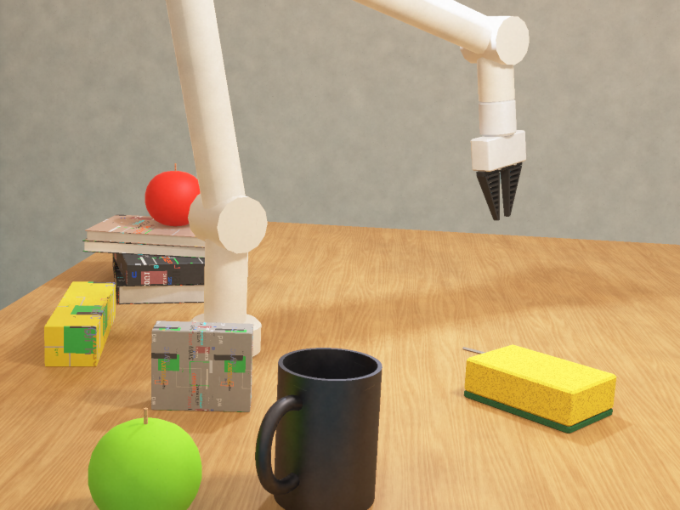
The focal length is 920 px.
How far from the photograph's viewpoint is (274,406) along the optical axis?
581 mm

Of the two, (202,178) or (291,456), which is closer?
(291,456)

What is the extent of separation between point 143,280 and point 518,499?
1.970ft

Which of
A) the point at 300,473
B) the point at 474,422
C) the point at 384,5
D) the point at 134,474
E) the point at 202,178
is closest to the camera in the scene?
the point at 134,474

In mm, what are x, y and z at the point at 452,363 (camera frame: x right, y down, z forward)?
(116, 111, 947)

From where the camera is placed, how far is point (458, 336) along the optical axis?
1.046m

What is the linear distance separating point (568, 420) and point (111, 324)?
0.510 metres

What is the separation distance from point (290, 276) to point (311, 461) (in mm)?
707

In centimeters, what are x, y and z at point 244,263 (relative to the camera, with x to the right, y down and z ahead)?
(-9.5, 0.8, 91.7)

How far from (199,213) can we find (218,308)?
95mm

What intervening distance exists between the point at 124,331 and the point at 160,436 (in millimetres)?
450

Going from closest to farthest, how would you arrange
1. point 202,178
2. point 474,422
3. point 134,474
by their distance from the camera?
point 134,474 → point 474,422 → point 202,178

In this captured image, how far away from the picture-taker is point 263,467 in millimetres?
577

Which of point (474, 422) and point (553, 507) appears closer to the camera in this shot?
point (553, 507)

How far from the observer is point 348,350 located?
0.654m

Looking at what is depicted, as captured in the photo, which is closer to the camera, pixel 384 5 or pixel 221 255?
pixel 221 255

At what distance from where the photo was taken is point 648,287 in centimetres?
133.7

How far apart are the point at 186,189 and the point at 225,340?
442 mm

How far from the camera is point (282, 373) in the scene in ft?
1.996

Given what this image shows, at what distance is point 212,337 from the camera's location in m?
0.773

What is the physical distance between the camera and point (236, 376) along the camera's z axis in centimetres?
78.0

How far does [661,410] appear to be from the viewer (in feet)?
2.759

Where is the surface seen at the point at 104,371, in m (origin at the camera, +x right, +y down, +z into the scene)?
(-0.223, 0.110, 0.872)
